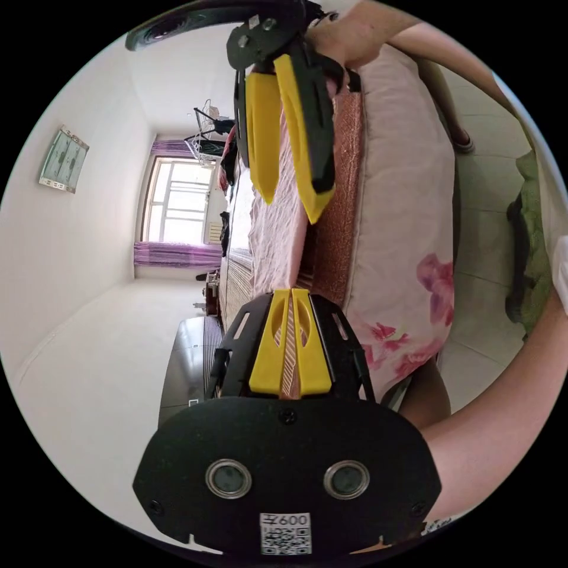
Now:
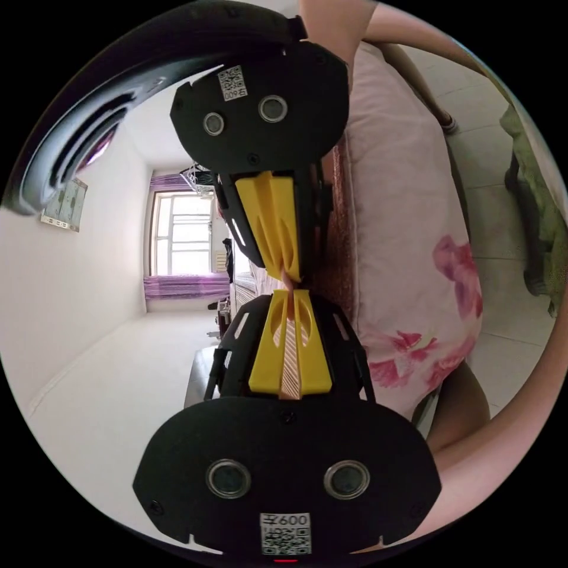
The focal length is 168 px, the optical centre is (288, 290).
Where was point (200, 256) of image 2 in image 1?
[193, 225]
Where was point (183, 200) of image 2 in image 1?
[183, 167]
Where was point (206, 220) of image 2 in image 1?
[204, 190]
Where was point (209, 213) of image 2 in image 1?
[208, 183]
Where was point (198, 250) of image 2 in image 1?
[192, 219]
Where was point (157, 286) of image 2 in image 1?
[147, 252]
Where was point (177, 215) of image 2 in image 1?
[175, 181]
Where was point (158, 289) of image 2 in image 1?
[148, 255]
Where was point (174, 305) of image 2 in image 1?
[162, 273]
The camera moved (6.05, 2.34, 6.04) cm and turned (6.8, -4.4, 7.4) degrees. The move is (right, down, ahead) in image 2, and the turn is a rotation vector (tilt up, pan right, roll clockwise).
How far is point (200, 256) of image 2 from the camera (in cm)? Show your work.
Match in image 1: (193, 225)
Lens distortion: too large to triangulate
Estimated depth ~ 629.1 cm
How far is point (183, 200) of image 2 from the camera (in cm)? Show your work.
Match in image 1: (183, 167)
Lens distortion: too large to triangulate
Estimated depth ~ 558.2 cm
